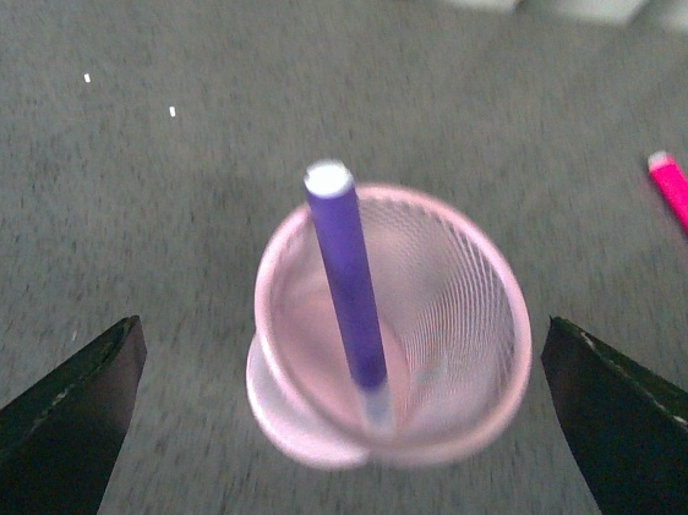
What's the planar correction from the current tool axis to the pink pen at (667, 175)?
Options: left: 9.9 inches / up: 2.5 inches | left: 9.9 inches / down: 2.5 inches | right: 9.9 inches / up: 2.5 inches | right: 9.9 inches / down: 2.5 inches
right: 9.9 inches / down: 2.5 inches
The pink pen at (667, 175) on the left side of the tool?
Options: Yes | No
No
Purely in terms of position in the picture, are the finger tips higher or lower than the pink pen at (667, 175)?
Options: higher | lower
lower
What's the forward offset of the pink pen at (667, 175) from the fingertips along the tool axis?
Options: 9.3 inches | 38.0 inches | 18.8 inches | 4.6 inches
9.3 inches
